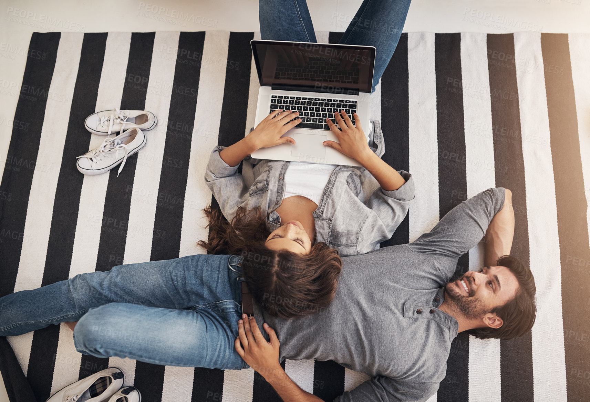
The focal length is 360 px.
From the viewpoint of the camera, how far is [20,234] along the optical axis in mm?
1604

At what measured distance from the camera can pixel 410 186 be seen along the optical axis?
4.58 feet

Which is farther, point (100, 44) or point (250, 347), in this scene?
point (100, 44)

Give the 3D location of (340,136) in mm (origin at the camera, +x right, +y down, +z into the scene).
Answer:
(177, -249, 1371)

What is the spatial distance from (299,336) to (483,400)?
0.82m

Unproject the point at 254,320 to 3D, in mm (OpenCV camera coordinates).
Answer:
(-150, 442, 1311)

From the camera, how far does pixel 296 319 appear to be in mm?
1266

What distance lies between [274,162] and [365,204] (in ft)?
1.38

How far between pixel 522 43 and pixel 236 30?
1390 mm

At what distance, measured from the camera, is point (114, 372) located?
146 centimetres

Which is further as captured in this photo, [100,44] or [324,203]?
[100,44]

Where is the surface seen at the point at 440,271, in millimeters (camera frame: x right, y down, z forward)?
(547, 264, 1336)

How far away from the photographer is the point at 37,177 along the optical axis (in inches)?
65.1

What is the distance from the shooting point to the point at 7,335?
147 centimetres

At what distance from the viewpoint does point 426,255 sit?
1.33 meters

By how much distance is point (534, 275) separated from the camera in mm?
1494

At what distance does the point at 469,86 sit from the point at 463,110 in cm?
13

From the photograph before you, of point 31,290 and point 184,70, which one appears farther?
point 184,70

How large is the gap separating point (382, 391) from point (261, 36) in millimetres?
1502

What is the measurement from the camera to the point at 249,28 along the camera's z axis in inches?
70.2

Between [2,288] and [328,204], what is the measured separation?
1.47 metres
